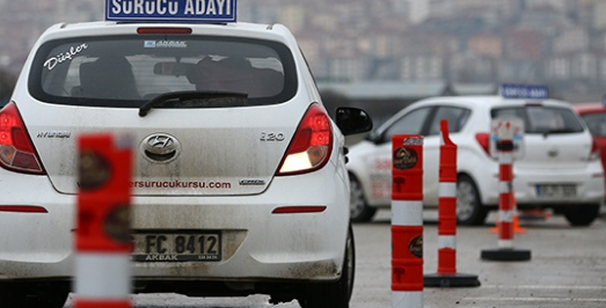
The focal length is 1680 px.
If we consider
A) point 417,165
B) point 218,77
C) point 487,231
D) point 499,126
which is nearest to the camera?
point 417,165

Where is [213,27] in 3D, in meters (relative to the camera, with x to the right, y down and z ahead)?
(-0.43, -0.61, 8.09)

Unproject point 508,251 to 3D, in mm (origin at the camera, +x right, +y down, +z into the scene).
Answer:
(1588, 758, 13014)

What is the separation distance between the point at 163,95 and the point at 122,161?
13.9ft

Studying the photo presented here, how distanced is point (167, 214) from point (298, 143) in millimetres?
690

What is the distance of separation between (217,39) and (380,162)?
35.8ft

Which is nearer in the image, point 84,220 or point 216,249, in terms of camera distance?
point 84,220

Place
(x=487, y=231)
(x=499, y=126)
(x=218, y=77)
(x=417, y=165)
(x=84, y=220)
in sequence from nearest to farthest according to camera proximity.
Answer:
(x=84, y=220) → (x=417, y=165) → (x=218, y=77) → (x=499, y=126) → (x=487, y=231)

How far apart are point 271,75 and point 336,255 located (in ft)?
3.00

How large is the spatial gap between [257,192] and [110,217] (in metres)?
4.07

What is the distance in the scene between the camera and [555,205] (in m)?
18.4

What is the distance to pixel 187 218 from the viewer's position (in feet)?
24.5

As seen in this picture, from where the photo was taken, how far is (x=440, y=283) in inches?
427

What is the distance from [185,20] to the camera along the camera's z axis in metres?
8.29

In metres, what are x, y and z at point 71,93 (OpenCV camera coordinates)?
(-1.07, -0.28, 7.80)

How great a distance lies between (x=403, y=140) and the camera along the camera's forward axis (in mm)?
6625

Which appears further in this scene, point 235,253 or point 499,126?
point 499,126

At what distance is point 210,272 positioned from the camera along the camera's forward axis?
752 cm

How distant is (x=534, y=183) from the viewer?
18.1 meters

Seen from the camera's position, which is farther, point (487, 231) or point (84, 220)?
point (487, 231)

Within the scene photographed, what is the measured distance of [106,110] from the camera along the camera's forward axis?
7.69 meters

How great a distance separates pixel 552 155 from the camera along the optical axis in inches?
720

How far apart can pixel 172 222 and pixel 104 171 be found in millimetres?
4027
